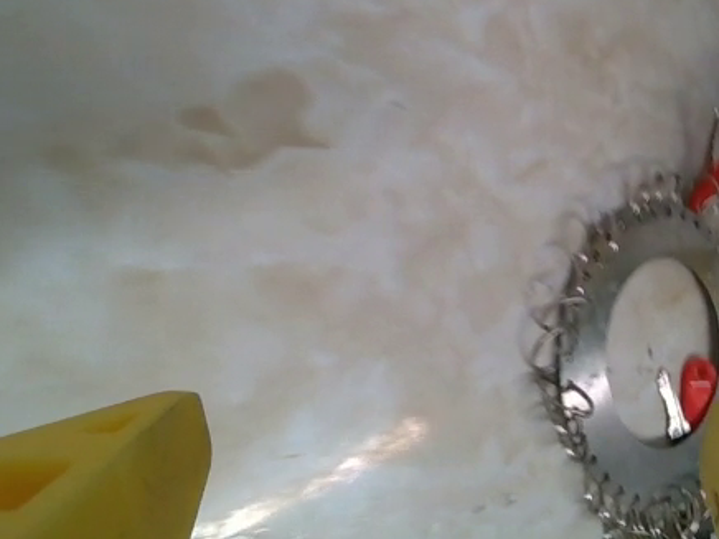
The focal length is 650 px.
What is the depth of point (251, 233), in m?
0.192
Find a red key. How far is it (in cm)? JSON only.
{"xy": [698, 371], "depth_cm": 32.2}
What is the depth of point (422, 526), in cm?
22.1
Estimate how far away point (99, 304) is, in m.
0.166
